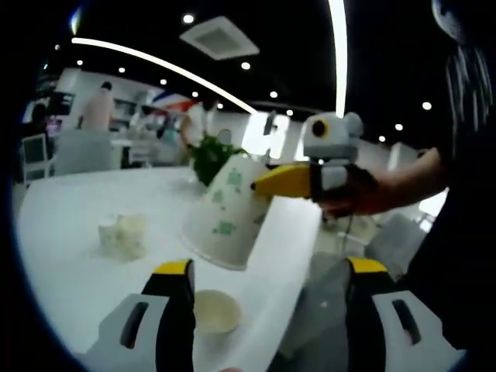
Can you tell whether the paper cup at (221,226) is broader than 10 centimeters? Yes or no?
No.
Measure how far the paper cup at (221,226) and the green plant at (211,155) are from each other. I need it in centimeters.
Around 68.7 centimeters.
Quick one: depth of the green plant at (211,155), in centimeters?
Around 73.2 centimeters.
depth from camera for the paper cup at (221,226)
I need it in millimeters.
Around 111 millimeters.
